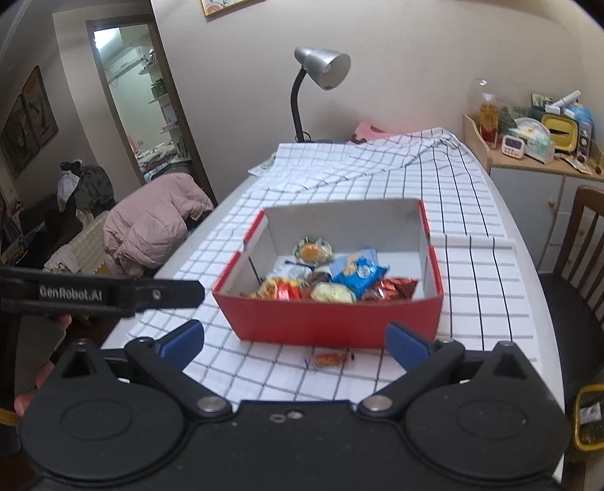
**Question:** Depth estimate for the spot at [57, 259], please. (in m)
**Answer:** 1.318 m

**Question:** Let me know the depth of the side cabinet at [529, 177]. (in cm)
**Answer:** 60.7 cm

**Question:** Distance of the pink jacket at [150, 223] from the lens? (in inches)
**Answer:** 41.8 in

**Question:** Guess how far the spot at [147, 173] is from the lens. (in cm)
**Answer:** 319.3 cm

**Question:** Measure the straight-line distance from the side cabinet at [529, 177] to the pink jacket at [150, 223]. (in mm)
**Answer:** 1392 mm

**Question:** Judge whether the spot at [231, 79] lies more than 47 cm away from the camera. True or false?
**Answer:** true

